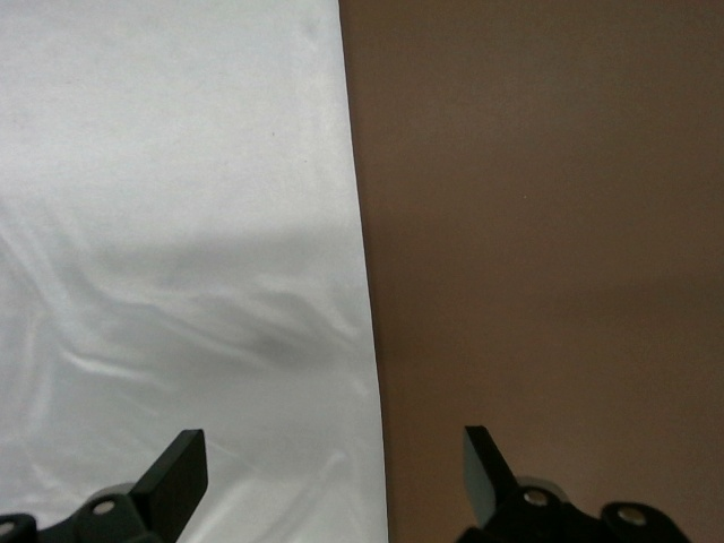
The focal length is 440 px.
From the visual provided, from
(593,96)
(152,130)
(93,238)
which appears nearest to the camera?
(593,96)

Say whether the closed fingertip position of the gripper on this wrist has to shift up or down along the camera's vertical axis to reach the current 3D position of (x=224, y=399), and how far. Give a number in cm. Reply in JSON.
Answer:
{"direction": "down", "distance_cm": 5.9}

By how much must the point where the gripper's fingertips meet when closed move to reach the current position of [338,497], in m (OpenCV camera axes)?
(-0.014, 0.158, 0.259)

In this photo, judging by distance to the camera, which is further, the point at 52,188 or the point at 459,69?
the point at 52,188

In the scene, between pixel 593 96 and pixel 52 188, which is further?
pixel 52 188

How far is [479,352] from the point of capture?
38.0 cm

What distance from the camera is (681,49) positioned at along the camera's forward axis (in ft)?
1.034

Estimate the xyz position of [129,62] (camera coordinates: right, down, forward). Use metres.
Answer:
(-0.188, -0.168, 0.346)

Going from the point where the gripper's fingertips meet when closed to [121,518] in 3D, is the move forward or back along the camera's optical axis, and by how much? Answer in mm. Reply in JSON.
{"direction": "back", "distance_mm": 65}

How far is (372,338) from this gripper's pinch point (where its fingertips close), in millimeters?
220

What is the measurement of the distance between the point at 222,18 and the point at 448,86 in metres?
0.181

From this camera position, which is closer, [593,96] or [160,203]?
[593,96]

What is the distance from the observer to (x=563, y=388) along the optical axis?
1.253 feet

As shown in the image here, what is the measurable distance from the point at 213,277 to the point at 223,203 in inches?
2.61

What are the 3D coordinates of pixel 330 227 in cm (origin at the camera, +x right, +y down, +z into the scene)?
(-2.8, -3.8, 36.5)

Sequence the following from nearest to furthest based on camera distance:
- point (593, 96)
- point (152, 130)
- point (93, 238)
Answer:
point (593, 96) < point (152, 130) < point (93, 238)

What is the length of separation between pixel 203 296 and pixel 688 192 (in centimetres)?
40.7

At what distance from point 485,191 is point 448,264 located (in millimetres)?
65

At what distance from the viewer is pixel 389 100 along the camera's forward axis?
0.339 m

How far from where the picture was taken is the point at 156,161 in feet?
1.189

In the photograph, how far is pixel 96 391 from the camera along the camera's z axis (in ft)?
1.368

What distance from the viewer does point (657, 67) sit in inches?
12.56

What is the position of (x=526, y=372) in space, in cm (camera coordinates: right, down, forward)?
(14.1, 8.7, 38.1)

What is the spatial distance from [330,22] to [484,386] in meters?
0.324

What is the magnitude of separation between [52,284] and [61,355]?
0.230 ft

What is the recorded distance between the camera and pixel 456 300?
371 mm

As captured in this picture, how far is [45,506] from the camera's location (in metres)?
0.452
